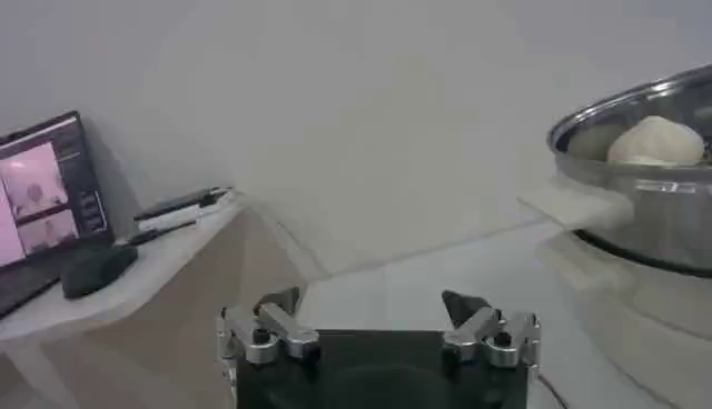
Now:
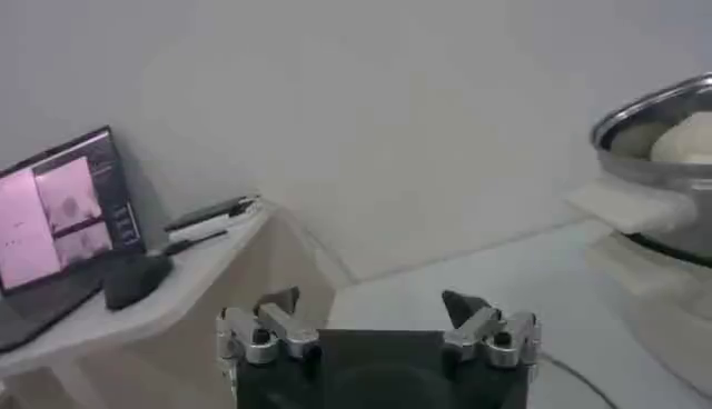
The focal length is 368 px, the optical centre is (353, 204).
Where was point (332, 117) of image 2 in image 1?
[306, 110]
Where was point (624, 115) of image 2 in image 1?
[580, 117]
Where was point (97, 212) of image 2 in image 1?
[63, 199]
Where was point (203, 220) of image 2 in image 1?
[174, 210]
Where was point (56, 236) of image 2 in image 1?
[19, 222]
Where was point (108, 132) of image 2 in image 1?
[76, 118]
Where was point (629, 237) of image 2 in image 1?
[578, 236]
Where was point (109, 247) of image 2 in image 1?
[75, 235]
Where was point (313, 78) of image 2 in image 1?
[288, 70]
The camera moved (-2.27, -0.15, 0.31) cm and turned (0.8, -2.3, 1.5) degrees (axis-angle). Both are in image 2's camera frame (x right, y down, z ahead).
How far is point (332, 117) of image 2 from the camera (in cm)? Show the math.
In image 1: (306, 110)
Lens distortion: small
With the camera's turn undone = (306, 110) rotated by (-0.8, 2.3, -1.5) degrees = (319, 117)
Disparity in x = 319 - 332 = -13 px
Pixels from centre = 319 - 353 = -34 px
Depth = (focal length * move right - pixels from centre * move ahead) / disparity = (368 * (-2.27) - (-34) * 0.31) / (-13) = (-835.36 - (-10.54)) / (-13) = -824.82 / (-13) = 63.4 cm
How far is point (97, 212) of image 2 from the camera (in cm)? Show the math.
In image 1: (63, 199)
Lens distortion: small
With the camera's turn undone = (63, 199) rotated by (-0.8, 2.3, -1.5) degrees = (86, 211)
Disparity in x = 86 - 97 = -11 px
Pixels from centre = 86 - 353 = -267 px
Depth = (focal length * move right - pixels from centre * move ahead) / disparity = (368 * (-2.27) - (-267) * 0.31) / (-11) = (-835.36 - (-82.77)) / (-11) = -752.59 / (-11) = 68.4 cm
